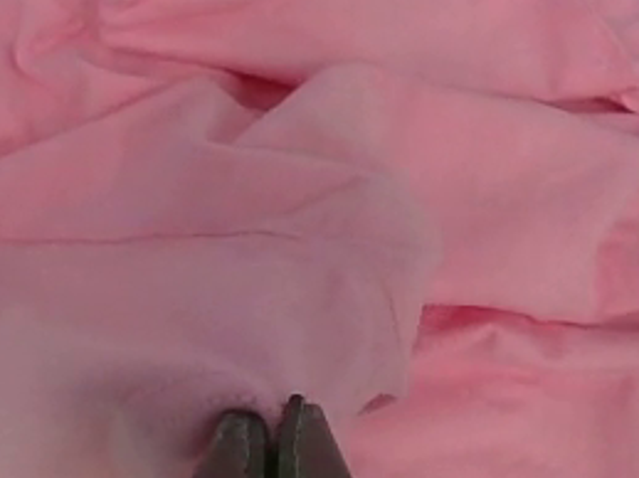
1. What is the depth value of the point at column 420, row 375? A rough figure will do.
It's about 35 cm away.
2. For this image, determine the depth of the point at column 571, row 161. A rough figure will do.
37 cm.
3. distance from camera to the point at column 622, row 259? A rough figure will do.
39 cm or so.
